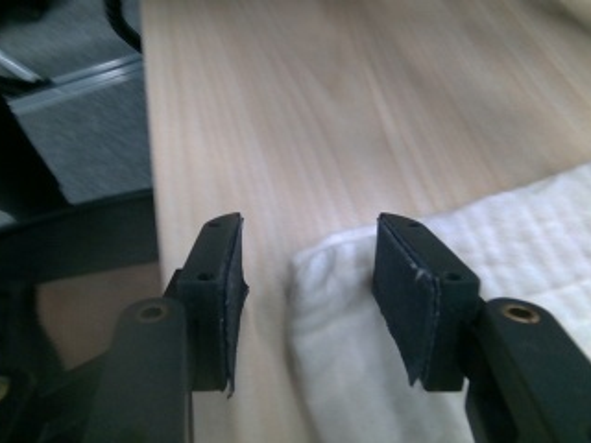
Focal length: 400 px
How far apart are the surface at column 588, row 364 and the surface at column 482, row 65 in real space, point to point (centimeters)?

Approximately 12.3 centimeters.

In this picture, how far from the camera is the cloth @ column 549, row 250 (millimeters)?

Approximately 116 millimeters.

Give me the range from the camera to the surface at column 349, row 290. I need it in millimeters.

Approximately 116 millimeters.

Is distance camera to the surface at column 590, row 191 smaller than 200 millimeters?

Yes.

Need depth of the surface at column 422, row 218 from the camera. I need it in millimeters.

Approximately 124 millimeters.

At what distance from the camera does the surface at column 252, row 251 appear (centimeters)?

Approximately 12.5 centimeters.

